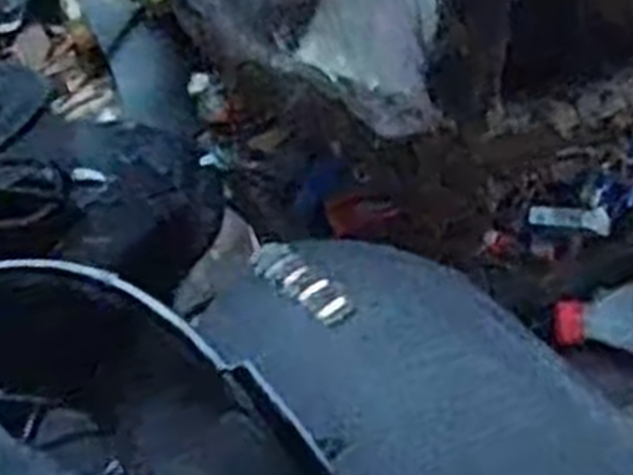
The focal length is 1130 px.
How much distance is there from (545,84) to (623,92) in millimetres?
45

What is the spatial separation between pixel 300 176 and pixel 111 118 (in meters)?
0.217

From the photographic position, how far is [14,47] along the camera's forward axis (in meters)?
0.947

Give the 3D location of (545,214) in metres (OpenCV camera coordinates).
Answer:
(0.169, -0.017, 0.826)

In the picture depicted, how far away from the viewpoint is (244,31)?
0.579 meters

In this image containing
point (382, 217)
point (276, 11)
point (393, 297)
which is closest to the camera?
point (393, 297)

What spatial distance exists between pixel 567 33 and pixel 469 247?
236 millimetres

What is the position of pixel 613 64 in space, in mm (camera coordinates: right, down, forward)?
(157, -92, 592)

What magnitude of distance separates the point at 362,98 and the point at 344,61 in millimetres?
21

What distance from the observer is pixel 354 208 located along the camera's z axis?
2.691 feet

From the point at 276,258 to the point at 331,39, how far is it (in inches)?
6.70

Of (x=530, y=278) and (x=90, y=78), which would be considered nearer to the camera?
(x=530, y=278)

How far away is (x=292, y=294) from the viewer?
426mm

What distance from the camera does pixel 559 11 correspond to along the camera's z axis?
58.1 centimetres

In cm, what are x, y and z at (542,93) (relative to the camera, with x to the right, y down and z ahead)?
(11.9, -7.6, 58.9)

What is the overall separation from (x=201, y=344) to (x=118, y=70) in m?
0.585

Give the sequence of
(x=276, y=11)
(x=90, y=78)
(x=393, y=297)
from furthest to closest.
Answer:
(x=90, y=78), (x=276, y=11), (x=393, y=297)

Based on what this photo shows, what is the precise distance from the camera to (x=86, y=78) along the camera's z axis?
97.3 centimetres

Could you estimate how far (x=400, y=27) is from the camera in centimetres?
54.2

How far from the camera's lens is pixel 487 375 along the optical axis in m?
0.406

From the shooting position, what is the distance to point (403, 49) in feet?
1.789

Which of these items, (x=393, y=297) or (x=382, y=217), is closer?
(x=393, y=297)
